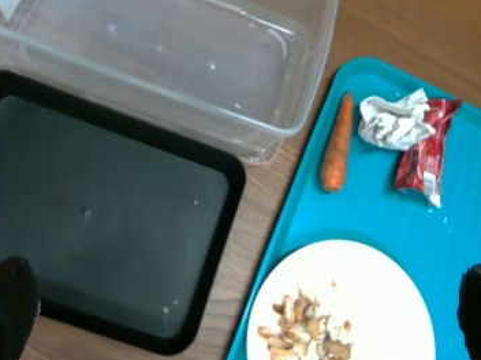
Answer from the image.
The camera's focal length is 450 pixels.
1. Do I correct left or right to get aligned with the plate at (x=362, y=287)?
right
2. As seen by the hand camera, should the hand move up or down to line up on the plate at (x=362, y=287)?
down
3. How far does the hand have to reach forward to get level with the black tray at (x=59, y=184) (cm)? Leave out the unit.
28.6
4. Going 15 centimeters along the direction the fingers point: short of the carrot still? (yes/no)
yes
5. Do you need to move left to be aligned with the carrot? (yes/no)
no
